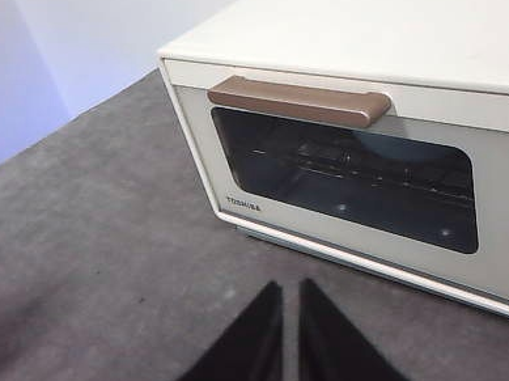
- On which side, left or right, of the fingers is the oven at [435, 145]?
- right
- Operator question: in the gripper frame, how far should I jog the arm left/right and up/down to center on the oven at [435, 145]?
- 8.9 centimetres right and 5.2 centimetres down
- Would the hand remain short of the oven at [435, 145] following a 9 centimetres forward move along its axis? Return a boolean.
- true
